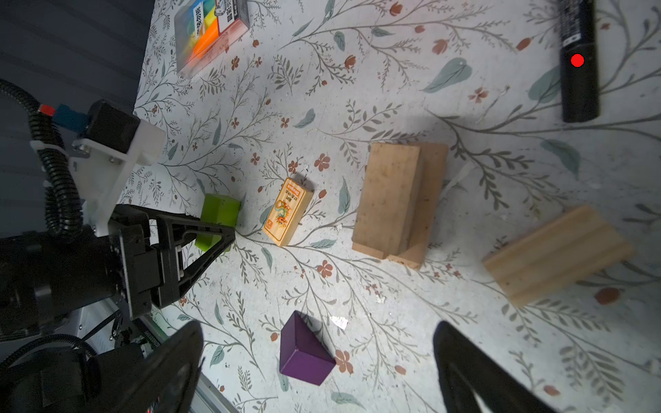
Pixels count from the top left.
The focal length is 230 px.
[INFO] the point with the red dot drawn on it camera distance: 132 mm
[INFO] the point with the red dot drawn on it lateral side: Right
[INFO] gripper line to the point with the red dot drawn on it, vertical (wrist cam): Up by 95 mm
